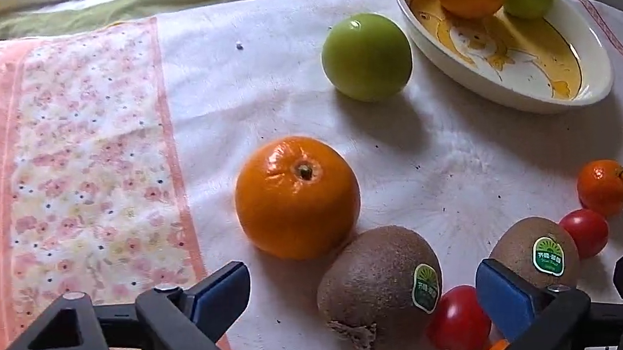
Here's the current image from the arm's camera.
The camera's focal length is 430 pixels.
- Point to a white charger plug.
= White charger plug not found.
- Grasp planning: width of the green apple located at (367, 56), in mm? No need to be exact.
= 56
